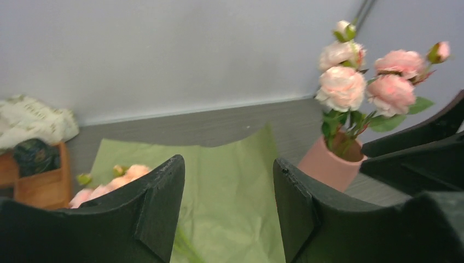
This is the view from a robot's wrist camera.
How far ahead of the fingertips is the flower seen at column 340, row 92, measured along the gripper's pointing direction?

Approximately 188 mm.

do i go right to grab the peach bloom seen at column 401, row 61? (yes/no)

Yes

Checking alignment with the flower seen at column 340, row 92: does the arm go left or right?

Right, I think.

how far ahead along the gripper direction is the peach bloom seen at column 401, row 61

Around 254 mm forward.

